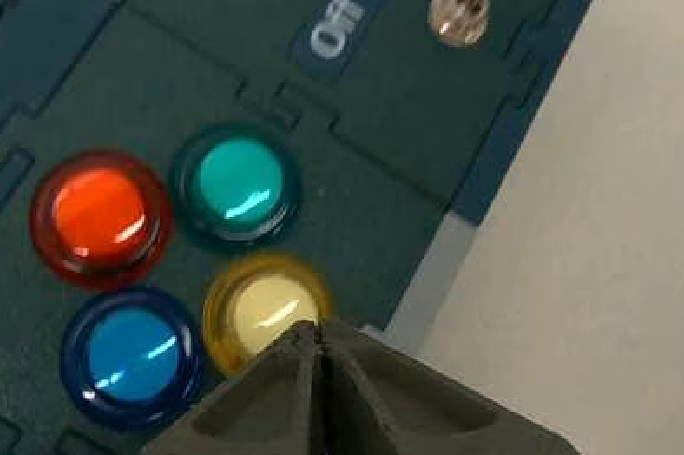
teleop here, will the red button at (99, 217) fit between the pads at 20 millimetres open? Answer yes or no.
no

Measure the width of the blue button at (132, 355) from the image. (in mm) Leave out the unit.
31

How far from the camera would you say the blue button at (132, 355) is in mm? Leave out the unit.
167

